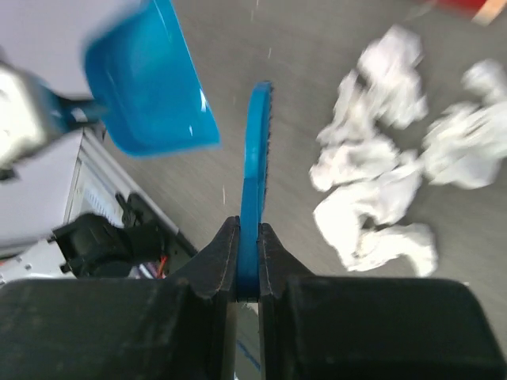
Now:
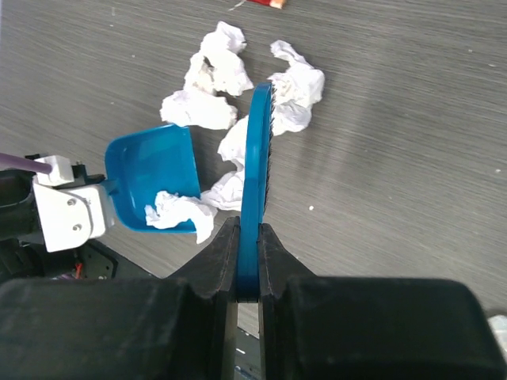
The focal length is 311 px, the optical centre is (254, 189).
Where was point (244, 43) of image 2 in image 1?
[420, 57]
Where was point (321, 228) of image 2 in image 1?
hidden
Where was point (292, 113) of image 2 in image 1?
[475, 161]
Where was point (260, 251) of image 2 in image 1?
on the gripper
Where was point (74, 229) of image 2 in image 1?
hidden
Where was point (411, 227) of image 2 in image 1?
out of view
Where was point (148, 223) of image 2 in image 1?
hidden
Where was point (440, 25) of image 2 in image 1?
out of view
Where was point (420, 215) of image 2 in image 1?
out of view
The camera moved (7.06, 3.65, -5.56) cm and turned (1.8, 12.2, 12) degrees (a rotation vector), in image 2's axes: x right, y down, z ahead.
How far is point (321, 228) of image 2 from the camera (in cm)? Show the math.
Same point in image 1: hidden, so can't triangulate
Depth ≈ 34.3 cm
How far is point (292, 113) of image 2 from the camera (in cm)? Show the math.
Same point in image 1: (475, 161)
Lens distortion: small
With the camera's turn undone = (475, 161) rotated by (-1.8, -12.2, -12) degrees = (379, 140)
Parallax in x = 379 - 292 = 87 px
Pixels from centre = 379 - 254 = 125 px
Depth = (focal length · move right - pixels from centre · move ahead) / parallax = (311 · 7.06 - 125 · (-5.56)) / 87 = (2195.66 - (-695)) / 87 = 2890.66 / 87 = 33.2 cm
